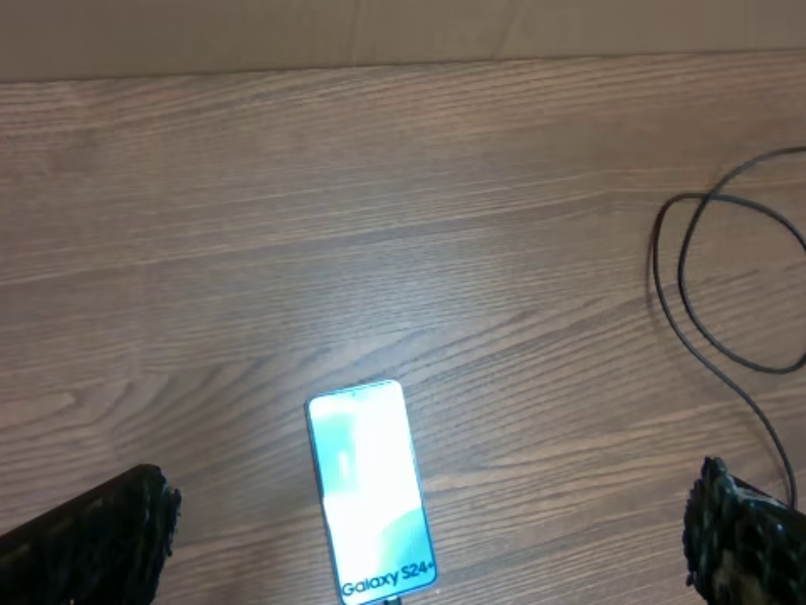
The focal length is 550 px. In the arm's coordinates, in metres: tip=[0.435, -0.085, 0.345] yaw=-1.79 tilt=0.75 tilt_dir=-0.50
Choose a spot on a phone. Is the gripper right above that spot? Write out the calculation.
Phone: at (360, 429)
Going straight down, the gripper lands at: (322, 458)
Gap right in the picture: about 0.027 m
Gap up in the picture: about 0.022 m
Picture right, in the arm's axes = (cos(yaw), sin(yaw)) = (cos(-1.79), sin(-1.79)) = (-0.217, -0.976)
Picture up, in the arm's axes = (-sin(yaw), cos(yaw)) = (0.976, -0.217)
Move = gap right * picture right + gap up * picture up = 0.027 * (-0.217, -0.976) + 0.022 * (0.976, -0.217) = (0.016, -0.031) m
Goal = tip + move = (0.435, -0.085) + (0.016, -0.031) = (0.451, -0.116) m
Length of the move = sqrt(0.016^2 + (-0.031)^2) = 0.035 m
Lined up (within 0.02 m)? 0.035 >= 0.02, so no
